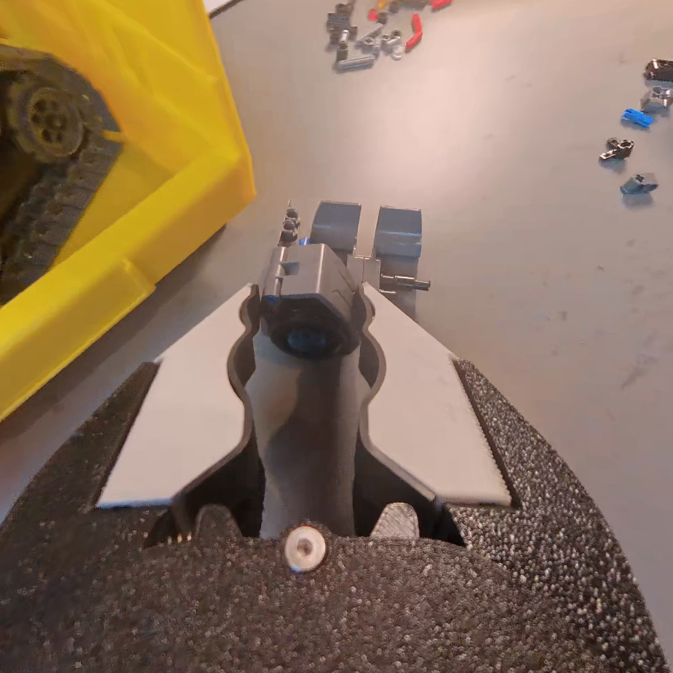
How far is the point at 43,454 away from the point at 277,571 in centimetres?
15.3

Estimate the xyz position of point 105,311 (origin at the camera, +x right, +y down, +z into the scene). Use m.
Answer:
(-0.091, -0.010, 0.132)

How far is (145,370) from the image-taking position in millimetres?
88

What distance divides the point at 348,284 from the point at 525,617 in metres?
0.11

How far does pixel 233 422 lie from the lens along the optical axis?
0.249ft

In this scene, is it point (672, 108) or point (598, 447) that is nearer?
point (598, 447)

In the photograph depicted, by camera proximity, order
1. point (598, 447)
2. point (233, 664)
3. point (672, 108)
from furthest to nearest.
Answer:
point (672, 108) > point (598, 447) > point (233, 664)

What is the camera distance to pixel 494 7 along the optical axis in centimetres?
25.2

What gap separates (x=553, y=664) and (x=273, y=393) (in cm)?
12.9

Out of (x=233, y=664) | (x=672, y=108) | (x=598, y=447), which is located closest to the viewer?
(x=233, y=664)

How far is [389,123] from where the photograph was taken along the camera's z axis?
215 millimetres

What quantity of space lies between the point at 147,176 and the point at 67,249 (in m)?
0.06

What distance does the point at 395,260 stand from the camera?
180 millimetres

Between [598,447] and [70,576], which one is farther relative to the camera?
[598,447]

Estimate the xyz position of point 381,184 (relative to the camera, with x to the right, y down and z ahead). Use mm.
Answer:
(25, -87, 200)

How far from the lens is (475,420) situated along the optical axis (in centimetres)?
8.1

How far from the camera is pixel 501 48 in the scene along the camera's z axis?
0.786 feet

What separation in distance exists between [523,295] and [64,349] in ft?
0.67

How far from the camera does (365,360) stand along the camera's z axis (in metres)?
0.11

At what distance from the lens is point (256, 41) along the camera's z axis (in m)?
0.23

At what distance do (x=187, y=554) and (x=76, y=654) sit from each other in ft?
0.05

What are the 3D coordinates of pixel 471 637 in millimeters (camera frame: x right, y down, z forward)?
(16, 37, 46)
